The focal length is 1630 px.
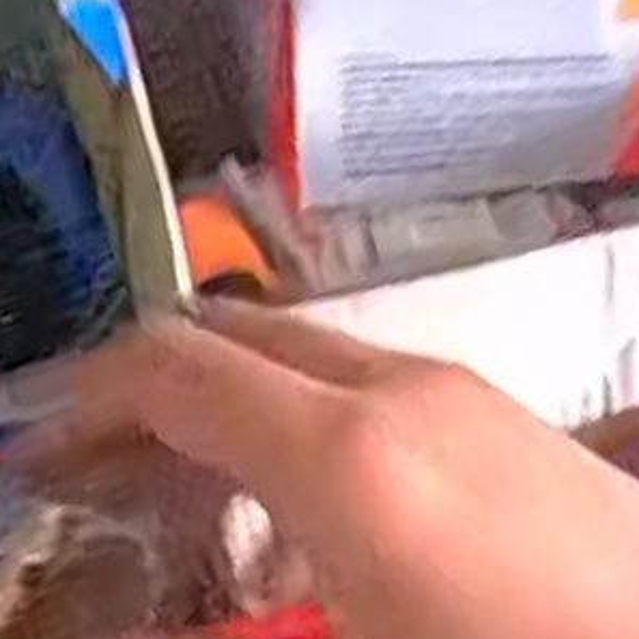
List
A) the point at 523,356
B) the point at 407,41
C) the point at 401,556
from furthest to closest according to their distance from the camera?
the point at 407,41
the point at 523,356
the point at 401,556

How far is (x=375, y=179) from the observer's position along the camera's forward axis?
0.55 metres

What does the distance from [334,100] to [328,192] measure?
0.03 metres

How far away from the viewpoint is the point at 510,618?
11.32 inches

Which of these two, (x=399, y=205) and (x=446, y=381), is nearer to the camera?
(x=446, y=381)

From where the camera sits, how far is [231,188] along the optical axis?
0.59 meters

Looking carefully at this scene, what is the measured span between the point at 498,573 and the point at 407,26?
0.931 feet

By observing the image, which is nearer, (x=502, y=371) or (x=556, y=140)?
(x=502, y=371)

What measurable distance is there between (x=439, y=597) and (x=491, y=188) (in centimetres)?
28.6

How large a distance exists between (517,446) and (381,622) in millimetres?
41

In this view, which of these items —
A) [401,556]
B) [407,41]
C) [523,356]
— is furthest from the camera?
[407,41]

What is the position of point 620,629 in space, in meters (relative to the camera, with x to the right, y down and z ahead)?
(0.053, 0.055, 0.284)

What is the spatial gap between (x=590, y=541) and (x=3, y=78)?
1.281 ft

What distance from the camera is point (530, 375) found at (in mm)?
463

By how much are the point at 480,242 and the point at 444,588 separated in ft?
0.93

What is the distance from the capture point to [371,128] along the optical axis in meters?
0.54

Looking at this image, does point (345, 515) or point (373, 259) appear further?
point (373, 259)

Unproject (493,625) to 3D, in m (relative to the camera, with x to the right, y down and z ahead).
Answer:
(0.031, 0.055, 0.289)

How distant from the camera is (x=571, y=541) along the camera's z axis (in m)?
0.29

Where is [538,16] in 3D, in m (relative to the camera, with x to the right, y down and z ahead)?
(0.072, -0.100, 0.537)

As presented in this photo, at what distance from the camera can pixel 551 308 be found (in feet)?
1.47

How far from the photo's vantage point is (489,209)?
566 mm

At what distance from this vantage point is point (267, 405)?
0.29 m
